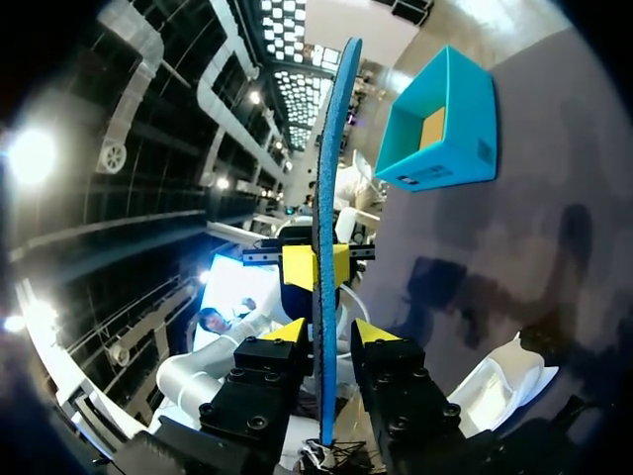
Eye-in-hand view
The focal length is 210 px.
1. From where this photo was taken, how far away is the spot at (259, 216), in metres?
Somewhere near 7.124 metres.
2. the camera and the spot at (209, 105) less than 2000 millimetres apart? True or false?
false
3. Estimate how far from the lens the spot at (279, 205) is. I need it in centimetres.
Its depth is about 725.5 centimetres.
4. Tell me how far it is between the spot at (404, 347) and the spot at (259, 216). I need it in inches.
Close to 298.0 inches.
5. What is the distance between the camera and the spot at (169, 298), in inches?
183.8 inches.
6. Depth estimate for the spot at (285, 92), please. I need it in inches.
Depth: 244.3 inches.
